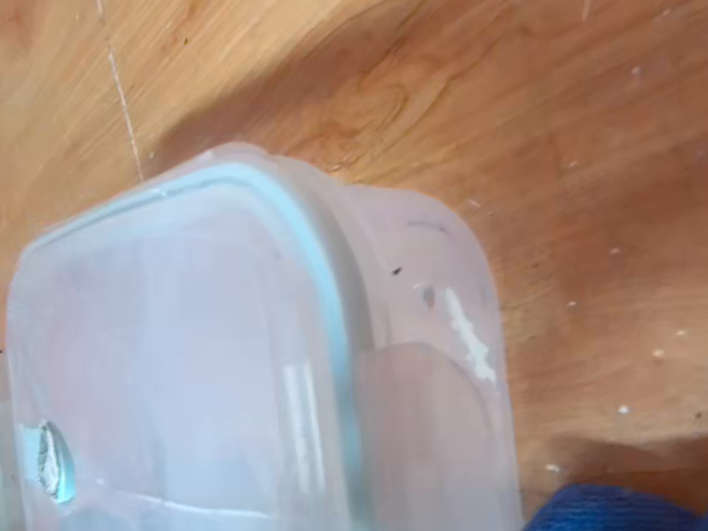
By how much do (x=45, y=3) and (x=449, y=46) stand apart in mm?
319

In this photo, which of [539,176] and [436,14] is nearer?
[539,176]

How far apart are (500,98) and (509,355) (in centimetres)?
6.4

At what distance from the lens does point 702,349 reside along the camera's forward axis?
0.115 metres

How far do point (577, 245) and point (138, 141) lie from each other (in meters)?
0.236

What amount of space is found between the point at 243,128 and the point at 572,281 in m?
0.147

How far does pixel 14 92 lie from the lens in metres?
0.434

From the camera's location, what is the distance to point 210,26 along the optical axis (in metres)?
0.248

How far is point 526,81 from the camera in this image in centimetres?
14.3

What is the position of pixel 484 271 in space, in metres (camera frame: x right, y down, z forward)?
(0.036, 0.002, 0.155)

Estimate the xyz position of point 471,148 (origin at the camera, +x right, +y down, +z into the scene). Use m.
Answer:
(0.033, -0.030, 0.156)

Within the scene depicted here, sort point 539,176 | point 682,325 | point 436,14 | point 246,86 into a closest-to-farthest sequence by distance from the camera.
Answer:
point 682,325 < point 539,176 < point 436,14 < point 246,86

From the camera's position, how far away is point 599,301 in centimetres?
13.2

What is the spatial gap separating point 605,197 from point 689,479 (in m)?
0.062

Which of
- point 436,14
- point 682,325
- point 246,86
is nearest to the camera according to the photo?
point 682,325

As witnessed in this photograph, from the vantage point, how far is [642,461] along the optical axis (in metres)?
0.126

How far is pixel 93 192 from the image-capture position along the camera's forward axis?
0.345m

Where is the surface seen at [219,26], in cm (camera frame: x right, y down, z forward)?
(-5.3, -9.0, 24.3)

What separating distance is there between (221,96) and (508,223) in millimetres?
144

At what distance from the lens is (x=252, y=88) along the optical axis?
22.8 cm

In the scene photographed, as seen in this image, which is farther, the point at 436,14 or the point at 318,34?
the point at 318,34

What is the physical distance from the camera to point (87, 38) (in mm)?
338
